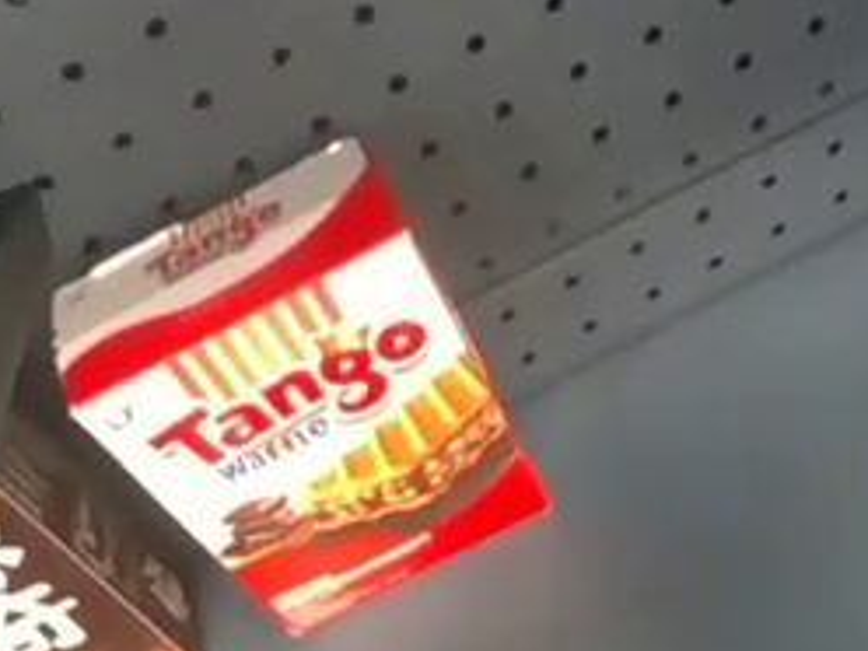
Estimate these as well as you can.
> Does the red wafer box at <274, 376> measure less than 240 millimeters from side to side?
Yes.
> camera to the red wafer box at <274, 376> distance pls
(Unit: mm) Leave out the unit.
307
